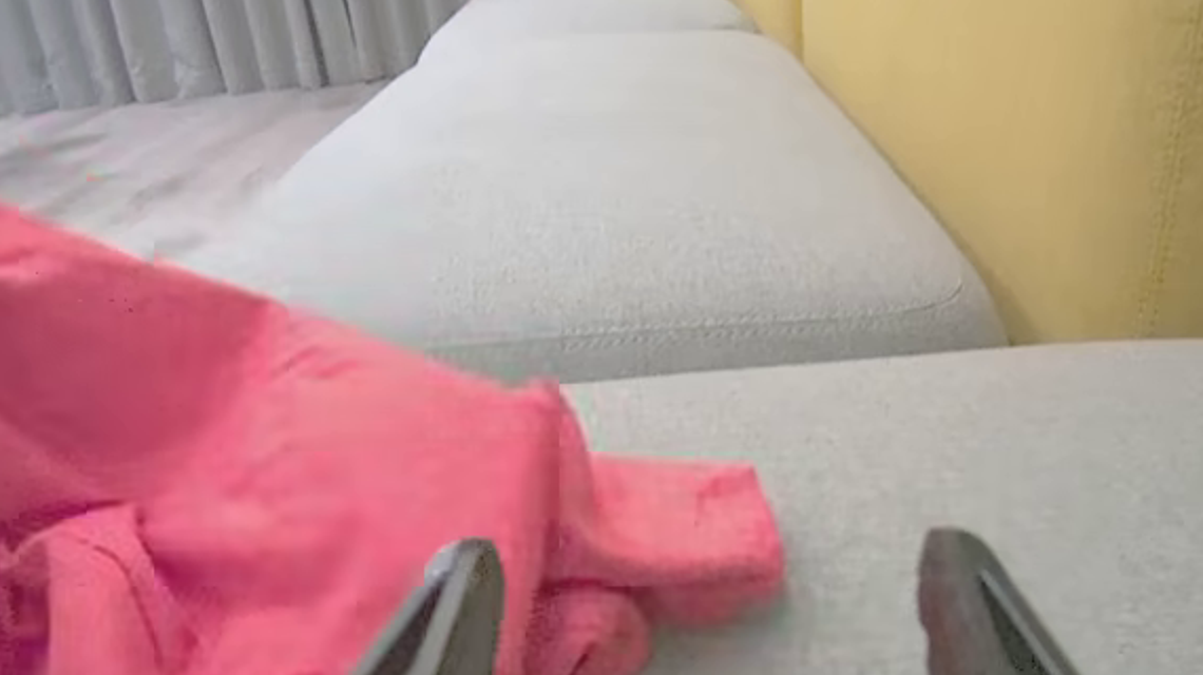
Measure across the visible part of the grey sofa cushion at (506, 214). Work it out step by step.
Actual size ≈ 47.4 cm
Opposite edges: (233, 237), (900, 182)
Size in pixels = sqrt((900 - 233)^2 + (237 - 182)^2) = 669 px
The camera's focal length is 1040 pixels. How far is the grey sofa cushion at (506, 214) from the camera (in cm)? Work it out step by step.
Distance = focal length * actual size / size in pixels = 1040 * 47.4 / 669 = 73.7 cm
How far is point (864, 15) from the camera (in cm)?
109.2
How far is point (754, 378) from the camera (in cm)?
42.8
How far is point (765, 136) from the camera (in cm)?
85.2
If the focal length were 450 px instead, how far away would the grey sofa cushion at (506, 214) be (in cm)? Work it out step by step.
Distance = focal length * actual size / size in pixels = 450 * 47.4 / 669 = 31.9 cm
